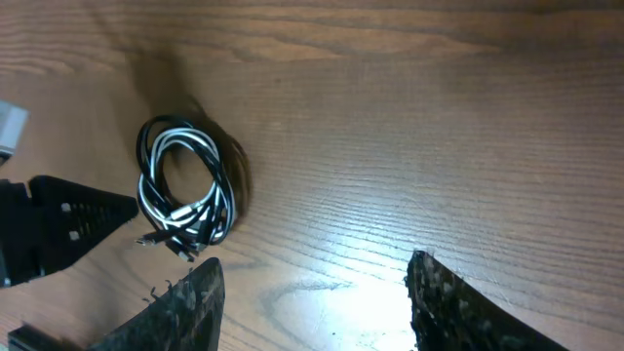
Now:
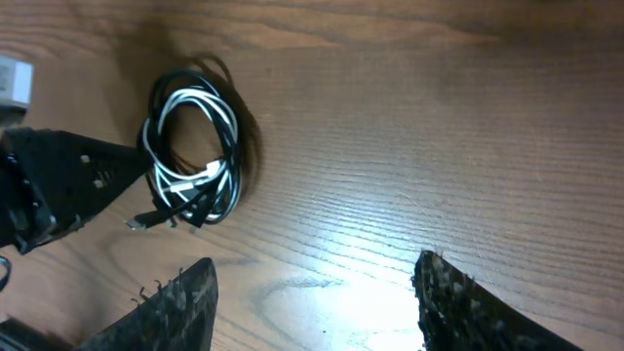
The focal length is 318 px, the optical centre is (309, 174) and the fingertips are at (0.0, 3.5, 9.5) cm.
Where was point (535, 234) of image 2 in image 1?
[538, 234]
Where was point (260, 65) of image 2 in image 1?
[270, 76]
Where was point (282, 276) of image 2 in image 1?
[292, 279]
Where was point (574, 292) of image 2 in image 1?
[577, 291]
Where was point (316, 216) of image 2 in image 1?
[325, 220]
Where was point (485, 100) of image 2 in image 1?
[486, 106]
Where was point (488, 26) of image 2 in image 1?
[488, 37]
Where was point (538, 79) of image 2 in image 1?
[536, 86]
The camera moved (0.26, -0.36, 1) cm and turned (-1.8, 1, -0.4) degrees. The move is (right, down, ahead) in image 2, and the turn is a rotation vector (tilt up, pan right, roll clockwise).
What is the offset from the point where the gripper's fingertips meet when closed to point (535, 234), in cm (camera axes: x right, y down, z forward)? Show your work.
Same point in image 1: (538, 234)
Lens distortion: small
Corrected for the turn = (538, 234) rotated by (1.8, -1, 0.4) degrees = (528, 225)
Parallax in y = 225 - 234 = -9 px, too small to triangulate
Estimated depth: about 19.2 cm
Right of the camera: about 13.9 cm
Down from the camera: about 3.7 cm
From the fingertips = (right, down, depth) - fingertips = (13.9, 3.7, 19.2) - (0.0, 3.5, 9.5) = (13.9, 0.2, 9.7) cm
Between the fingers? no
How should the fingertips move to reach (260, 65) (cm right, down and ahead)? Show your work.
Same point in image 1: (270, 76)
Lens distortion: small
Corrected for the turn = (270, 76) rotated by (1.8, -1, 0.4) degrees = (265, 64)
Parallax in x = 265 - 260 = 5 px, too small to triangulate
Estimated depth: about 25.5 cm
Right of the camera = (x - centre x) * depth / focal length = (260 - 309) * 25.5 / 318 = -3.9 cm
Down from the camera = (y - centre y) * depth / focal length = (65 - 174) * 25.5 / 318 = -8.7 cm
From the fingertips = (right, down, depth) - fingertips = (-3.9, -8.7, 25.5) - (0.0, 3.5, 9.5) = (-3.9, -12.2, 16.0) cm
Between the fingers? no
